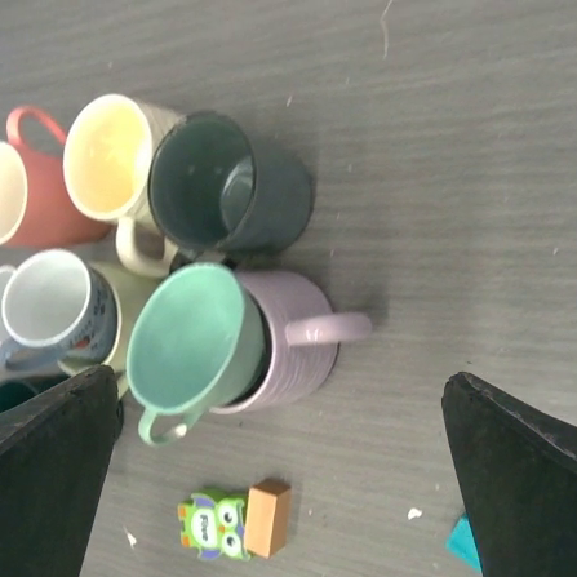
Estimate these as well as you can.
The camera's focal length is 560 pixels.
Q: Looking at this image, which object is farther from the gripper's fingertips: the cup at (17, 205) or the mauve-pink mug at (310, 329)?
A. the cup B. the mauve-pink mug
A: A
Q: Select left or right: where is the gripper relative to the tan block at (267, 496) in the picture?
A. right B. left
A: A
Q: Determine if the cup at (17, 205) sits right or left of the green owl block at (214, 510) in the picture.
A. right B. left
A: B
